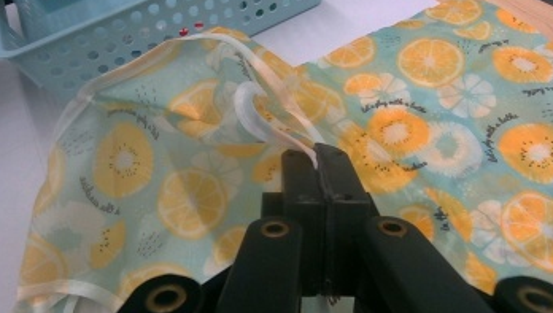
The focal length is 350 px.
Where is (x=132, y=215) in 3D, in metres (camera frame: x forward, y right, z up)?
(0.227, -0.094, -0.039)

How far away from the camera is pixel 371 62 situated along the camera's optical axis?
11.56 inches

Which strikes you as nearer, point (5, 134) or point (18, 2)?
point (5, 134)

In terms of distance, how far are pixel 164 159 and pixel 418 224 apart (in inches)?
6.59

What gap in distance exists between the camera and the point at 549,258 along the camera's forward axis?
201mm

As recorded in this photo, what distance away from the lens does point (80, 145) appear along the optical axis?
0.659 ft

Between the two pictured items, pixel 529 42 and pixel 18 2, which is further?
pixel 18 2

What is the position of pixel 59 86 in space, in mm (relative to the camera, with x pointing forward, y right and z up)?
(280, -176, 57)

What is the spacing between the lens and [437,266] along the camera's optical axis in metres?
0.062

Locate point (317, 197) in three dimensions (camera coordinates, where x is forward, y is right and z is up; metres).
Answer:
(0.088, 0.010, -0.010)

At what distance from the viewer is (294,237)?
7.2cm

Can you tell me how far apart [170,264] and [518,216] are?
0.224 metres

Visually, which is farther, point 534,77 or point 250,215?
point 534,77

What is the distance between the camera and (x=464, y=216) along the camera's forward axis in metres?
0.219

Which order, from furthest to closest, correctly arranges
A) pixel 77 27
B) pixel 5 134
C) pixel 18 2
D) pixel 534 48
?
pixel 18 2 → pixel 5 134 → pixel 534 48 → pixel 77 27

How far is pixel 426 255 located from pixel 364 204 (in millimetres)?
21

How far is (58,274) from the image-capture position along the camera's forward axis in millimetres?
201

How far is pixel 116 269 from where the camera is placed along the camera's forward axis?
22.1 cm

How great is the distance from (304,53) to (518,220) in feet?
0.707

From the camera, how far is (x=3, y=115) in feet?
1.078

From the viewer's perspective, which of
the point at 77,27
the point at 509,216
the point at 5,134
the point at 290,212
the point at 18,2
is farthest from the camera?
the point at 18,2

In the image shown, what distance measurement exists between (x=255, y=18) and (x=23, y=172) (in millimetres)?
243
